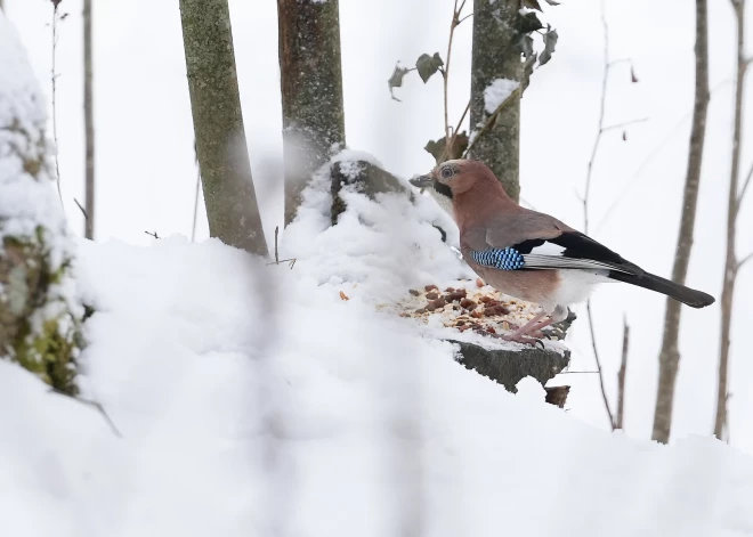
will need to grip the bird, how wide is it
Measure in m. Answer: 0.13m
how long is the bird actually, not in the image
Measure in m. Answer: 0.32m
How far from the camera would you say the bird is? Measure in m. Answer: 1.41m
